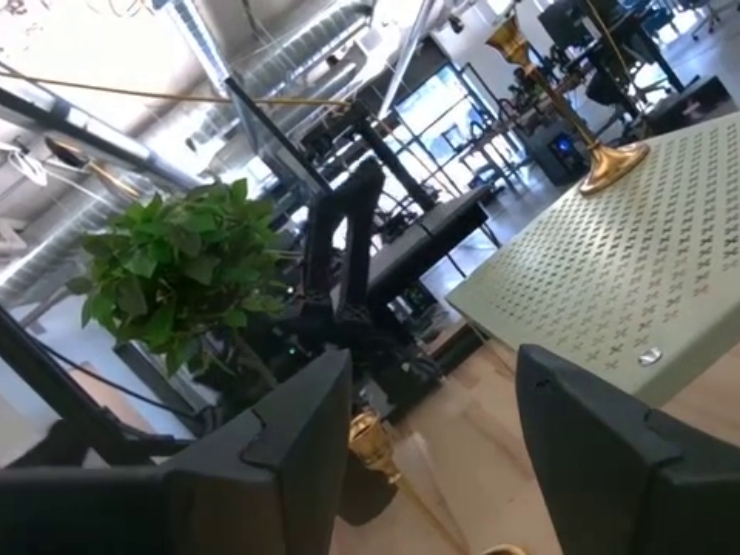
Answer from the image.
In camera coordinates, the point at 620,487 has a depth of 6.6 cm.
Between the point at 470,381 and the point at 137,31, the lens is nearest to the point at 470,381.
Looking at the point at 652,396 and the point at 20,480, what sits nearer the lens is the point at 20,480.
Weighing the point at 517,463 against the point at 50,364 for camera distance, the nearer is the point at 517,463.
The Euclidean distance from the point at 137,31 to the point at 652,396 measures 373.2 cm.
